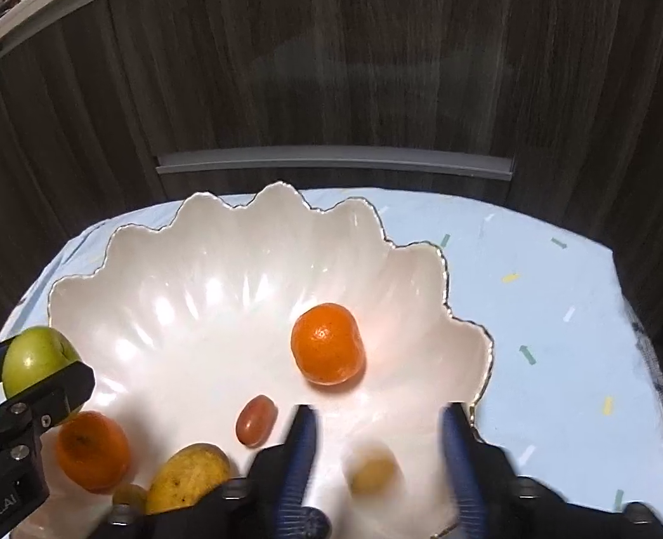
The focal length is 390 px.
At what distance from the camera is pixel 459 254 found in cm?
29.9

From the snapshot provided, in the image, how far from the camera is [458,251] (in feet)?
0.989

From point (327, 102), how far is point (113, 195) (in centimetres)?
48.3

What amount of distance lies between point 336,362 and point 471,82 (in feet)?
1.357

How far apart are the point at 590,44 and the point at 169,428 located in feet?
1.904

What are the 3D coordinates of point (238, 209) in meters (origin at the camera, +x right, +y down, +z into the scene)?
(-0.067, -0.043, 0.276)

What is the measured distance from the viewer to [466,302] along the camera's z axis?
0.878 ft

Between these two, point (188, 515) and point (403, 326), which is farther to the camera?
point (403, 326)

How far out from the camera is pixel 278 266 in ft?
0.885

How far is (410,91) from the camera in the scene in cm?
47.2

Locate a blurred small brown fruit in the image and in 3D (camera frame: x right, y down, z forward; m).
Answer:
(372,475), at (0.018, 0.101, 0.174)

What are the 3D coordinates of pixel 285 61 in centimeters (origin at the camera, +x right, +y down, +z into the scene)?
(-6.9, -28.1, 47.5)

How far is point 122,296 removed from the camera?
25.7cm

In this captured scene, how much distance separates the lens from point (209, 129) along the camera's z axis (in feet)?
1.874

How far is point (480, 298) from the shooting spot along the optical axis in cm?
26.8

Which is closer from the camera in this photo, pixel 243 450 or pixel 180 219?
pixel 243 450

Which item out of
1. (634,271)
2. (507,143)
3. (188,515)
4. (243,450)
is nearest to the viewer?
(188,515)

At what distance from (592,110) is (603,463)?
1.494ft
